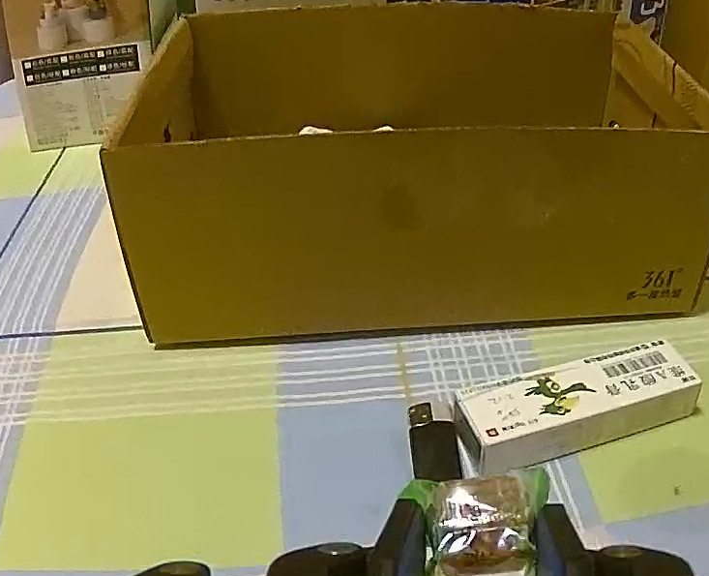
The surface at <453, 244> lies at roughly 38.2 cm from the camera.
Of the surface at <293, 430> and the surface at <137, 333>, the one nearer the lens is the surface at <293, 430>.
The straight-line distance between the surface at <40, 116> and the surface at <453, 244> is 43.4 cm.
